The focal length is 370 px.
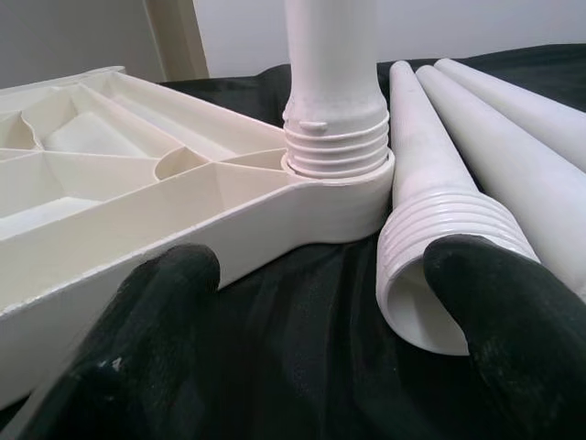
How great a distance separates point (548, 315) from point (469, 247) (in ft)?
0.07

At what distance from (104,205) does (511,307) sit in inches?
5.86

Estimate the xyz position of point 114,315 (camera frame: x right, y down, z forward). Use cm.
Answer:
(-3.1, 1.8, 6.4)

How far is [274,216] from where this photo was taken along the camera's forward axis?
151mm

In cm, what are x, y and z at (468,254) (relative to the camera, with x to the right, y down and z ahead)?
(3.8, 0.9, 8.2)

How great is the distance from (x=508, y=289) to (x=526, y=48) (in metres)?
0.54

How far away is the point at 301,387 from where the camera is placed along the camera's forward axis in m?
0.11

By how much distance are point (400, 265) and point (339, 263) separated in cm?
5.1

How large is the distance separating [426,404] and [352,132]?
0.10m

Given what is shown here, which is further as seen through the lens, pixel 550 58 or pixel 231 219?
pixel 550 58

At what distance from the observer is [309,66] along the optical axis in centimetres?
14.3

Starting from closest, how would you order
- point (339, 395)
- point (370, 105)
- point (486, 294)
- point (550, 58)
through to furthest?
point (486, 294), point (339, 395), point (370, 105), point (550, 58)

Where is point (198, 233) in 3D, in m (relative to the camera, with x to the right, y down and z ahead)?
(-0.034, 0.007, 0.132)

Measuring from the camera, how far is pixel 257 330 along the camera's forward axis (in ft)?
0.43

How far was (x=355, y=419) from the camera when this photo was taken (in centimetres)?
10.1

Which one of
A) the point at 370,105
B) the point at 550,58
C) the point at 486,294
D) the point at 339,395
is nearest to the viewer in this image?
the point at 486,294

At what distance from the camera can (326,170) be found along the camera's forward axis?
0.16 metres

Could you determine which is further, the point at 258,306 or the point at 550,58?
the point at 550,58

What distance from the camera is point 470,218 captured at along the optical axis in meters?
0.11

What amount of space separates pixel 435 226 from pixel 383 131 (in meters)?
0.06

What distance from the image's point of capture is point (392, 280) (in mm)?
108

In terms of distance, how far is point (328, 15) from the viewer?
0.13 m

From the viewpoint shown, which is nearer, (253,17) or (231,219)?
(231,219)
